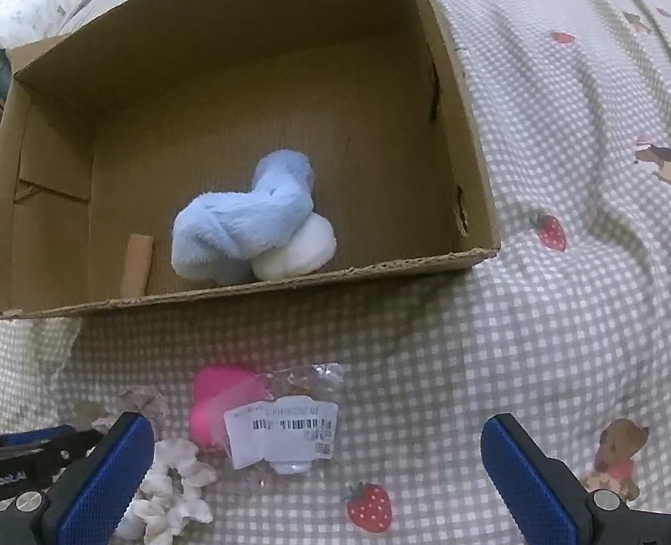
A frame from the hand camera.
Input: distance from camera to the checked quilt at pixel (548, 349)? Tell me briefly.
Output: Approximately 163 mm.
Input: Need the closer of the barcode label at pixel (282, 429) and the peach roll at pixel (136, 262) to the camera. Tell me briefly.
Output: Looks like the barcode label.
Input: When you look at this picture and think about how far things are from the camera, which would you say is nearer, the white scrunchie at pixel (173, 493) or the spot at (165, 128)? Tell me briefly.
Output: Going with the white scrunchie at pixel (173, 493).
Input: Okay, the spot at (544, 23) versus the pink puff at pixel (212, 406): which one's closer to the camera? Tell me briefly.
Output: The pink puff at pixel (212, 406) is in front.
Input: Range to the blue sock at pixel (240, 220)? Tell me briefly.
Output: 175 mm from the camera.
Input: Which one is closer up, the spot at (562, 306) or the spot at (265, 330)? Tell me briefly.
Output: The nearer one is the spot at (562, 306).
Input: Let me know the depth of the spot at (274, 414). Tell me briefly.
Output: Its depth is about 174 mm.
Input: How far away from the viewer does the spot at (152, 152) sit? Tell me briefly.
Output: Around 278 mm.
